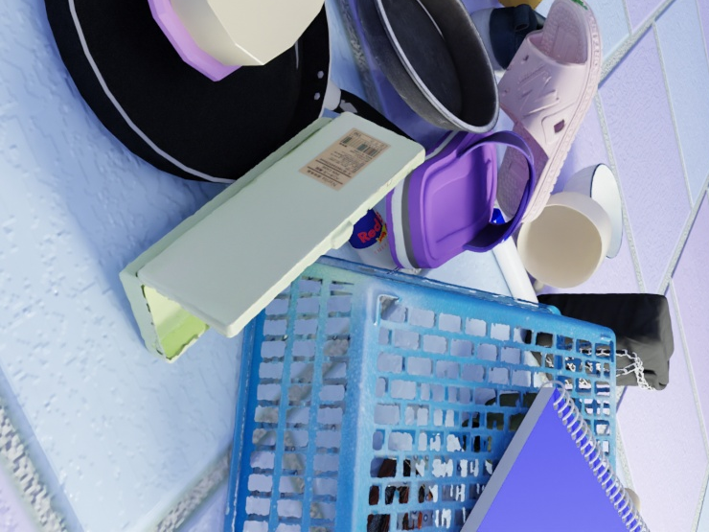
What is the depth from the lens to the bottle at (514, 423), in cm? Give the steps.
Edge pixels: (471, 439), (574, 401)
Real span parallel to the image plane ≈ 10.7 cm
Apparent span = √((574 - 471)² + (439 - 401)²) = 110 px
Focal length ≈ 880 px
Depth = focal length × real span / apparent span = 880 × 10.7 / 110 = 85.6 cm
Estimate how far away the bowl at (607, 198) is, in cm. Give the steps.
Edge pixels: (570, 177), (619, 251)
Real span parallel to the image plane ≈ 11.0 cm
Apparent span = √((619 - 570)² + (251 - 177)²) = 89 px
Depth = focal length × real span / apparent span = 880 × 11.0 / 89 = 108.8 cm
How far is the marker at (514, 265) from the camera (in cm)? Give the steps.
Edge pixels: (504, 240), (529, 301)
Real span parallel to the image plane ≈ 6.9 cm
Apparent span = √((529 - 504)² + (301 - 240)²) = 66 px
Depth = focal length × real span / apparent span = 880 × 6.9 / 66 = 92.0 cm
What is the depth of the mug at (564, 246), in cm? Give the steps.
Edge pixels: (564, 191), (564, 289)
Real span parallel to the image plane ≈ 11.0 cm
Apparent span = 289 - 191 = 98 px
Depth = focal length × real span / apparent span = 880 × 11.0 / 98 = 98.8 cm
